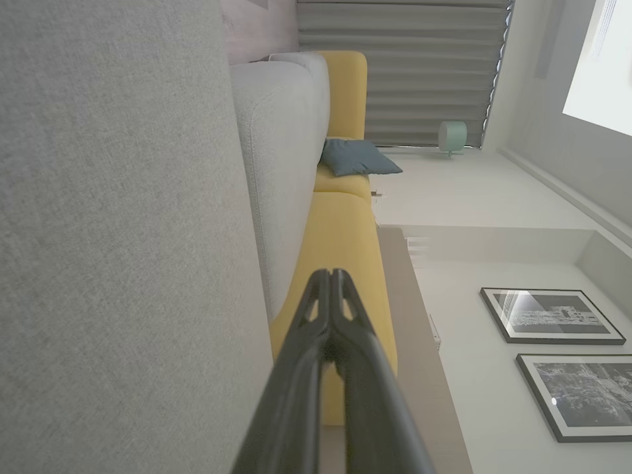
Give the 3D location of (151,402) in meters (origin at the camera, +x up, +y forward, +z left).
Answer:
(-0.110, 0.210, 0.109)

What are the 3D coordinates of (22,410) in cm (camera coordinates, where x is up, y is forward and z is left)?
(-7.2, 13.0, 12.3)

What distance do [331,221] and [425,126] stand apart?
9.189 ft

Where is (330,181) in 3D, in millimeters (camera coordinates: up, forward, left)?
(318, 1864, -87)

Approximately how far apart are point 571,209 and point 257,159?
2586 millimetres

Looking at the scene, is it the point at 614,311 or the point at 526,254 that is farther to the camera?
the point at 526,254

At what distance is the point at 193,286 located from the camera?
263mm

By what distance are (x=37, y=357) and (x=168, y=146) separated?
5.90 inches

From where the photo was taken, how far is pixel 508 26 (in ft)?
10.111

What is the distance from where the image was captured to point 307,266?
1.138 meters

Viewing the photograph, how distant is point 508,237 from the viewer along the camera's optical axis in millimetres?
2073

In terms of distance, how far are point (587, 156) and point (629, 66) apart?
0.660 meters

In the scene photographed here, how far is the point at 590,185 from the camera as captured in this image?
232.5 centimetres

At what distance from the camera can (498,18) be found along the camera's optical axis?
3116 mm

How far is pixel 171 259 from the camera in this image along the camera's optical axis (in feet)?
0.763

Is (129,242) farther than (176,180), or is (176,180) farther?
(176,180)

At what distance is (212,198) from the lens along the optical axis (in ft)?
1.002

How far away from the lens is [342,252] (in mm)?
1239

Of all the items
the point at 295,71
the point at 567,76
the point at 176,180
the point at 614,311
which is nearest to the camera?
the point at 176,180

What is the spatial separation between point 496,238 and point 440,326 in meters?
0.831

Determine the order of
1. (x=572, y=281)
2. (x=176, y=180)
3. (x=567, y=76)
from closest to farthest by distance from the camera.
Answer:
(x=176, y=180) → (x=572, y=281) → (x=567, y=76)

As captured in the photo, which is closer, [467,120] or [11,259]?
[11,259]

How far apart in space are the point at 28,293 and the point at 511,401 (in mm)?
1599
